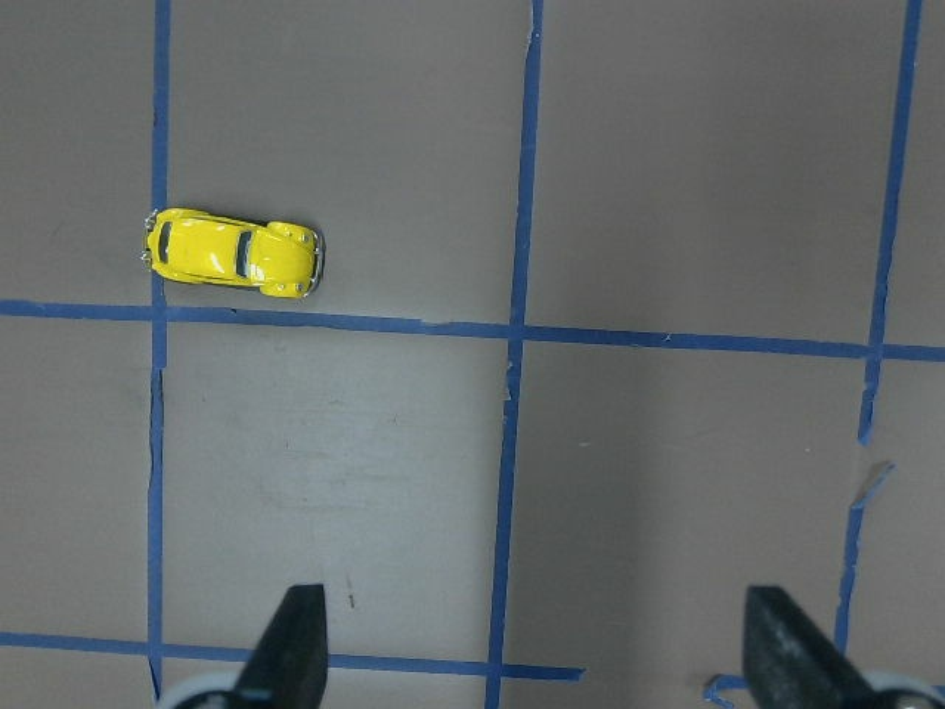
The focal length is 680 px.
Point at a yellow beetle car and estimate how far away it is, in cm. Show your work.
Pixel: (192, 244)
Edge pixels: (145, 240), (322, 265)
Size in the image = sqrt((322 - 145)^2 + (265 - 240)^2) = 179 px
True size ≈ 11.2 cm
Depth = focal length * true size / size in the image = 680 * 11.2 / 179 = 42.5 cm
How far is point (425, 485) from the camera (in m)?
0.473
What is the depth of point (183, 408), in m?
0.469
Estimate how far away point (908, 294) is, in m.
0.457
